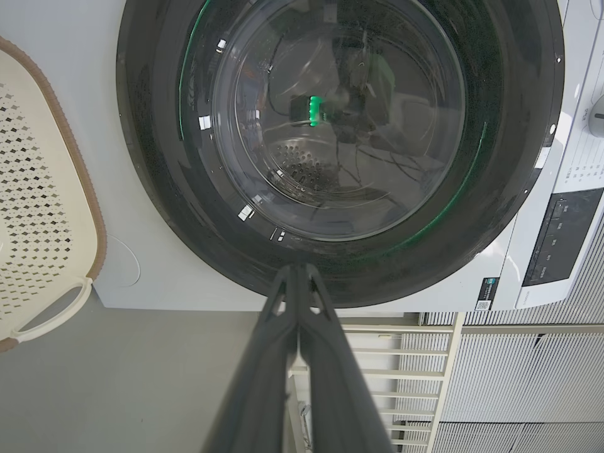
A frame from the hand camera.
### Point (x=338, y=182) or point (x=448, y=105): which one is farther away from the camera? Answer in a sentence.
Given point (x=338, y=182) and point (x=448, y=105), the farther one from the lens is point (x=338, y=182).

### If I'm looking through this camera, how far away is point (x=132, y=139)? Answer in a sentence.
The camera is separated from point (x=132, y=139) by 336 mm.

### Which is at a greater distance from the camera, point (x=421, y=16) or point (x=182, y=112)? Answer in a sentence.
In terms of distance to the camera, between point (x=421, y=16) and point (x=182, y=112) the larger belongs to point (x=182, y=112).

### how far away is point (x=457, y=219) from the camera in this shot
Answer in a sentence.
In this image, the depth of point (x=457, y=219) is roughly 338 mm.

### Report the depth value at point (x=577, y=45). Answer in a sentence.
From the lens, point (x=577, y=45) is about 272 mm away.

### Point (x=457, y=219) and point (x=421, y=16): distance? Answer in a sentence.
In the real scene, point (x=457, y=219) and point (x=421, y=16) are separated by 210 mm, point to point.

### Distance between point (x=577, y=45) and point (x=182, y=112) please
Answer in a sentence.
The direct distance between point (x=577, y=45) and point (x=182, y=112) works out to 400 mm.

